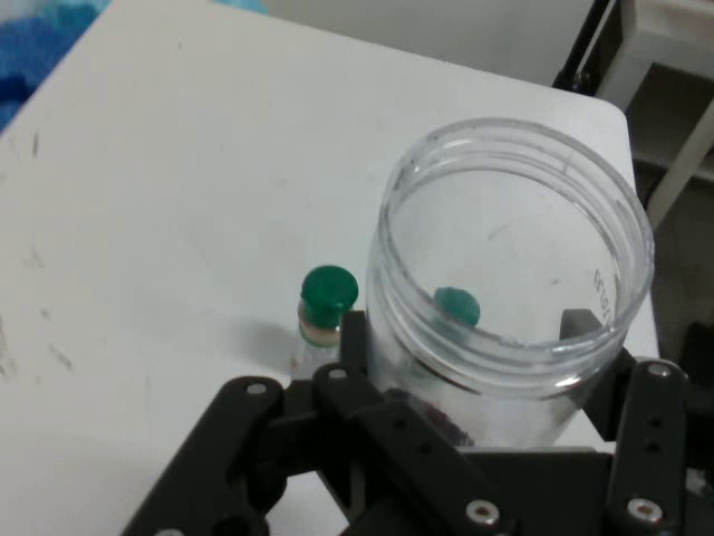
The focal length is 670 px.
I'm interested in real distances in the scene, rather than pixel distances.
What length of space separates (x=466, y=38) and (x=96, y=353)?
79.1cm

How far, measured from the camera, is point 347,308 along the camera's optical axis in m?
0.425

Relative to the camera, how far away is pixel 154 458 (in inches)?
17.59

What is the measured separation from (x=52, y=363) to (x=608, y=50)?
1.073 metres

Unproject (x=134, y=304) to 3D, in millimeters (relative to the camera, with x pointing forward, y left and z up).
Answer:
(518, 171, -28)

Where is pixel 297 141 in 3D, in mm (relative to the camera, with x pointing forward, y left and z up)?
(657, 59, 123)

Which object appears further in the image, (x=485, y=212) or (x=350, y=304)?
(x=350, y=304)

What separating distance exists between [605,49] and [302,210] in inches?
33.63

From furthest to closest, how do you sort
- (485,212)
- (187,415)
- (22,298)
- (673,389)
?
(22,298) > (187,415) > (485,212) > (673,389)

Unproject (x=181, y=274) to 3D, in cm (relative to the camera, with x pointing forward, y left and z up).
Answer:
(54.1, 14.1, -0.5)

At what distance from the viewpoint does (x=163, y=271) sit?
54.0cm

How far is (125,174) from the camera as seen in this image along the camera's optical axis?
598 millimetres

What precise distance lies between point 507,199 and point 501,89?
616mm

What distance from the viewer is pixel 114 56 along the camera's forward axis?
0.697 metres

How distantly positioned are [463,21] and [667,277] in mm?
677

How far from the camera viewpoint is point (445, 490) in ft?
0.326

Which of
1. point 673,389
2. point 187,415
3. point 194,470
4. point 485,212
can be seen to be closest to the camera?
point 194,470

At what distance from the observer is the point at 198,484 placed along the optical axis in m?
0.109

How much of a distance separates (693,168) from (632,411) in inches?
46.27

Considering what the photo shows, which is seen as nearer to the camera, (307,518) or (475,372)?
(475,372)

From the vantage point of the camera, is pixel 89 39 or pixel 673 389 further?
pixel 89 39

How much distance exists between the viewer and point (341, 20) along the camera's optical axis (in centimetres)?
105.9

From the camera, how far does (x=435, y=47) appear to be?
1.075 meters
